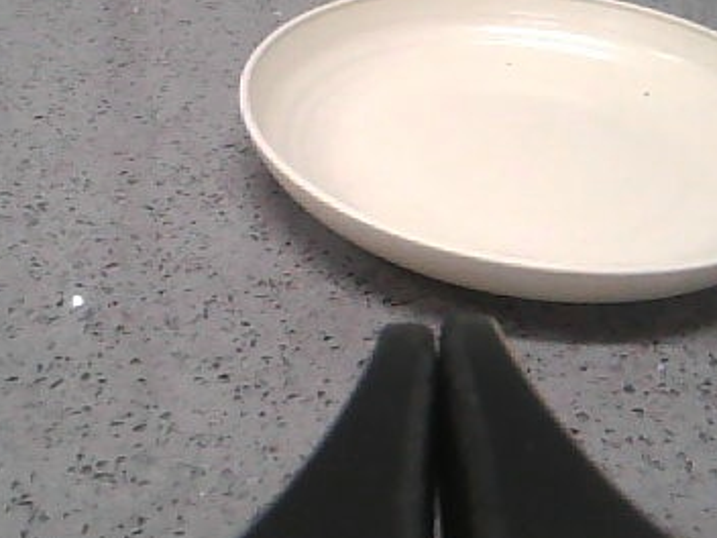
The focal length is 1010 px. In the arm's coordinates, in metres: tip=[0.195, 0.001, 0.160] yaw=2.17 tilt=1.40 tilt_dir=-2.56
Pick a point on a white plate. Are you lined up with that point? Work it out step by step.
White plate: at (518, 141)
Going straight down, the gripper lands: below the picture
Error right in the picture ≈ 0.043 m
Error up in the picture ≈ 0.210 m
Picture right, in the arm's axes = (cos(yaw), sin(yaw)) = (cos(2.17), sin(2.17)) = (-0.564, 0.826)
Picture up, in the arm's axes = (-sin(yaw), cos(yaw)) = (-0.826, -0.564)
Move = error right × picture right + error up × picture up = 0.043 × (-0.564, 0.826) + 0.210 × (-0.826, -0.564) = (-0.198, -0.083) m
Goal = tip + move = (0.195, 0.001) + (-0.198, -0.083) = (-0.003, -0.082) m
Length of the move = √((-0.198)² + (-0.083)²) = 0.215 m
Lined up (within 0.02 m)? 0.215 ≥ 0.02, so no
